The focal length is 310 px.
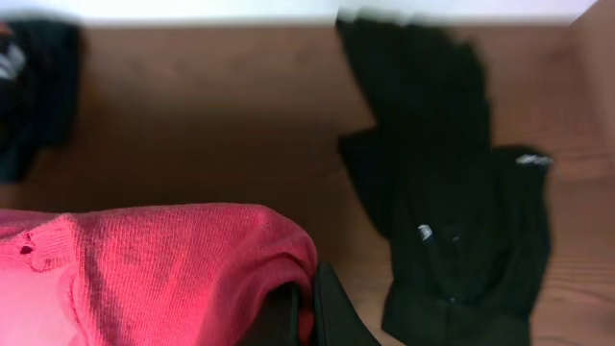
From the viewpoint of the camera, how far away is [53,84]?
0.57 metres

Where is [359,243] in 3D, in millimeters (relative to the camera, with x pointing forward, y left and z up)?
(498, -88, -115)

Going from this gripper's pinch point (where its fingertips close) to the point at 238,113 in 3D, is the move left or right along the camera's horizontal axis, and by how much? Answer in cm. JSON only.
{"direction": "left", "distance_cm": 12.1}

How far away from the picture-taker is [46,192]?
1.774 ft

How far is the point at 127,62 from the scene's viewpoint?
2.024 feet

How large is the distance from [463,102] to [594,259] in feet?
1.03

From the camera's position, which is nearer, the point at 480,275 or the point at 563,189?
the point at 480,275

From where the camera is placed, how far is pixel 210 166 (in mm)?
546

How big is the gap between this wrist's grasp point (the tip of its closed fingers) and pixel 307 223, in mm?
419

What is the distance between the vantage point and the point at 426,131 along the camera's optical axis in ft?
1.76

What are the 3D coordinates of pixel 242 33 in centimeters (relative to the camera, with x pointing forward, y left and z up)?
(62.9, 12.5, 28.0)

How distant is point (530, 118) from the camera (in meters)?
0.55

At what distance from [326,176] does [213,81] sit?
286 mm

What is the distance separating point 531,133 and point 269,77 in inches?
18.87

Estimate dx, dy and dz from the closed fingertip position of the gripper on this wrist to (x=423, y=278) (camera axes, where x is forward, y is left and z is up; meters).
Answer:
(0.373, -0.179, -0.126)

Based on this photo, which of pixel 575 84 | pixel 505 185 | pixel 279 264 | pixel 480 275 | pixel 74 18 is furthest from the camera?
pixel 74 18

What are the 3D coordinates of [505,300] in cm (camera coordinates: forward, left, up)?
(45.2, -29.5, -18.8)

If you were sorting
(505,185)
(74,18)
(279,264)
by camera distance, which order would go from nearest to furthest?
(279,264) → (505,185) → (74,18)

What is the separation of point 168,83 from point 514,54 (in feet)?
2.17

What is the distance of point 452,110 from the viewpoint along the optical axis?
54.6 cm

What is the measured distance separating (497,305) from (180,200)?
52.0 cm

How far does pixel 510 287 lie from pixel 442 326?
0.387 feet

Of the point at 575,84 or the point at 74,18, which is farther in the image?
the point at 74,18

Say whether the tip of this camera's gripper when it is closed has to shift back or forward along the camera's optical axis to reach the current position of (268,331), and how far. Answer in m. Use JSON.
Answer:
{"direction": "back", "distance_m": 0.038}

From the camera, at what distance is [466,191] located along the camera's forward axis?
49.9 centimetres

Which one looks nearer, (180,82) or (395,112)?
(395,112)

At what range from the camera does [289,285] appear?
76 millimetres
